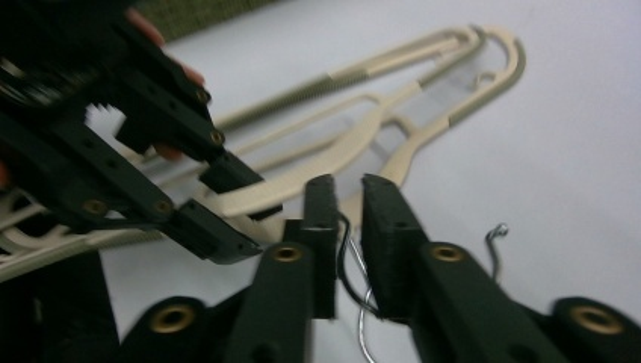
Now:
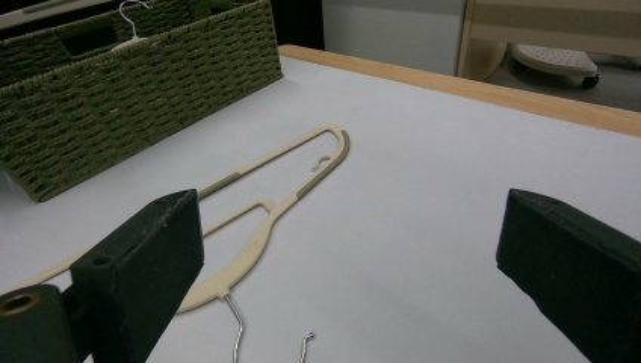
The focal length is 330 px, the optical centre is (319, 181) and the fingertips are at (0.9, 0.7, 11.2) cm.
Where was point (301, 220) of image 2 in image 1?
[453, 156]
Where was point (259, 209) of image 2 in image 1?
[392, 128]
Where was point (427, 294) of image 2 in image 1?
out of view
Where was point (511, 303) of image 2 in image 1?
out of view
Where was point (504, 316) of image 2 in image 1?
out of view
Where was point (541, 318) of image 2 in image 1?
out of view
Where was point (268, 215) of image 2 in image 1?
[407, 140]
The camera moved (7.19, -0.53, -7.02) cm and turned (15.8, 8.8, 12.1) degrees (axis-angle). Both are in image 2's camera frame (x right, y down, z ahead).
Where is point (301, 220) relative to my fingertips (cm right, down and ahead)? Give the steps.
Same point in image 1: (453, 156)
Lens distortion: small
Without the rotation = (453, 156) rotated by (-15.8, -8.8, -12.1) degrees = (399, 225)
Shift in x = 399 - 301 = 98 px
Pixels from centre = 399 - 319 = 80 px
Depth = (focal length * move right - pixels from centre * move ahead) / shift = (330 * 7.19 - 80 * (-7.02)) / 98 = (2372.7 - (-561.6)) / 98 = 2934.3 / 98 = 29.9 cm
Right of the camera = (x - centre x) * depth / focal length = (301 - 319) * 29.9 / 330 = -1.6 cm
Down from the camera = (y - centre y) * depth / focal length = (220 - 181) * 29.9 / 330 = 3.5 cm
From the fingertips = (right, down, depth) - fingertips = (-1.6, 3.5, 29.9) - (0.9, 0.7, 11.2) = (-2.5, 2.8, 18.7) cm
Between the fingers? no
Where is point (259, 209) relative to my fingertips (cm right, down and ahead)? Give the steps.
Same point in image 1: (392, 128)
Lens distortion: small
Without the rotation = (392, 128) rotated by (-15.8, -8.8, -12.1) degrees = (337, 211)
Shift in x = 337 - 259 = 78 px
Pixels from centre = 337 - 319 = 18 px
Depth = (focal length * move right - pixels from centre * move ahead) / shift = (330 * 7.19 - 18 * (-7.02)) / 78 = (2372.7 - (-126.36)) / 78 = 2499.06 / 78 = 32.0 cm
Right of the camera = (x - centre x) * depth / focal length = (259 - 319) * 32.0 / 330 = -5.8 cm
Down from the camera = (y - centre y) * depth / focal length = (209 - 181) * 32.0 / 330 = 2.7 cm
From the fingertips = (right, down, depth) - fingertips = (-5.8, 2.7, 32.0) - (0.9, 0.7, 11.2) = (-6.7, 2.0, 20.8) cm
Between the fingers? no
